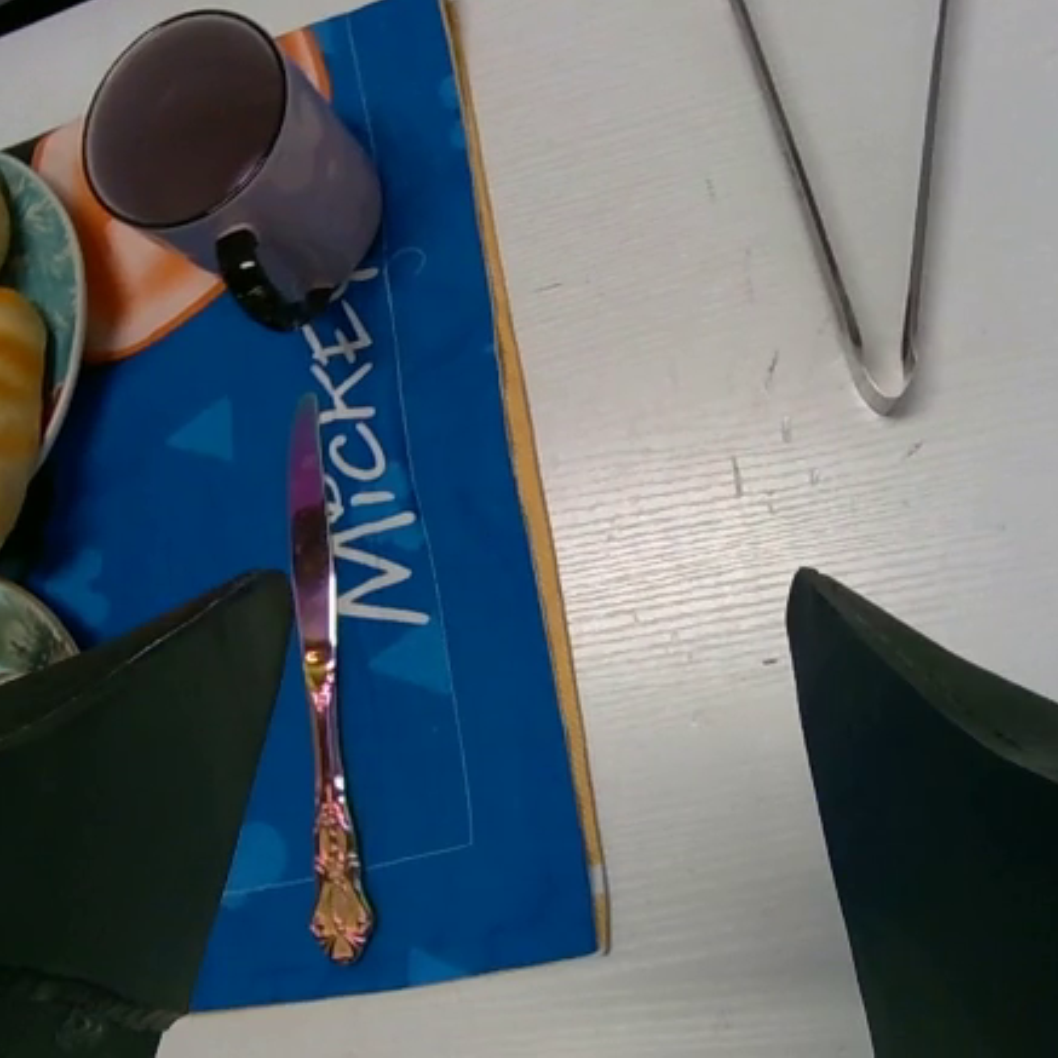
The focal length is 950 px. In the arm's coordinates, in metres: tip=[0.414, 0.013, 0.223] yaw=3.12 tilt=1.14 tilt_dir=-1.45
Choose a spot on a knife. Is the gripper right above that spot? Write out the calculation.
Knife: pixel (315, 696)
Where the gripper would land: (721, 666)
Error right in the image ≈ -0.162 m
Error up in the image ≈ -0.011 m
Image right, in the arm's axes = (cos(yaw), sin(yaw)) = (cos(3.12), sin(3.12)) = (-1.000, 0.022)
Image up, in the arm's axes = (-sin(yaw), cos(yaw)) = (-0.022, -1.000)
Move = error right * image right + error up * image up = -0.162 * (-1.000, 0.022) + (-0.011) * (-0.022, -1.000) = (0.162, 0.007) m
Goal = tip + move = (0.414, 0.013) + (0.162, 0.007) = (0.576, 0.020) m
Length of the move = sqrt(0.162^2 + 0.007^2) = 0.162 m
Lined up (within 0.02 m)? 0.162 >= 0.02, so no
